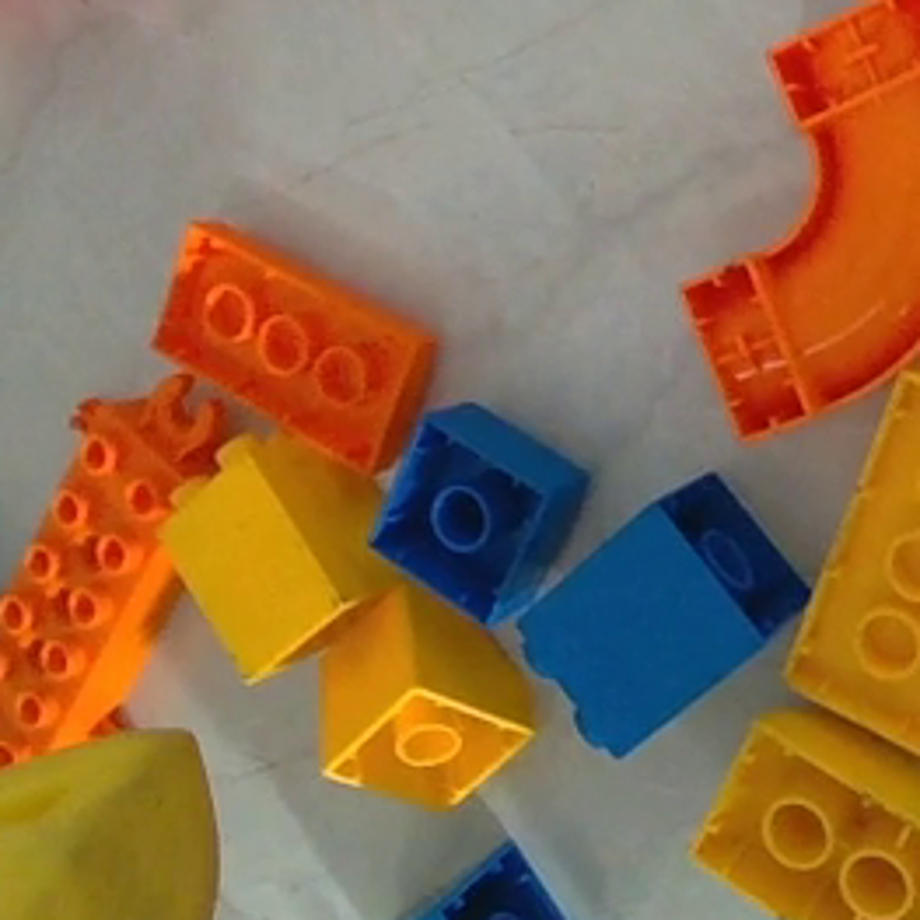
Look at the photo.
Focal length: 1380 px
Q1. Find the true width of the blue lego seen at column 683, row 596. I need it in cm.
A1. around 3.1 centimetres

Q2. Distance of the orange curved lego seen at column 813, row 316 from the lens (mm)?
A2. around 250 millimetres

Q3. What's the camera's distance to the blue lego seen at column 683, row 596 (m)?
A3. around 0.243 metres

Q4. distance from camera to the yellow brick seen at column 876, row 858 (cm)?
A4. around 24.9 centimetres

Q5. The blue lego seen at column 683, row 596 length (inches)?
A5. around 1.9 inches

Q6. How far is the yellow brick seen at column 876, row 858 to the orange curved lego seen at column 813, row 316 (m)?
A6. around 0.099 metres

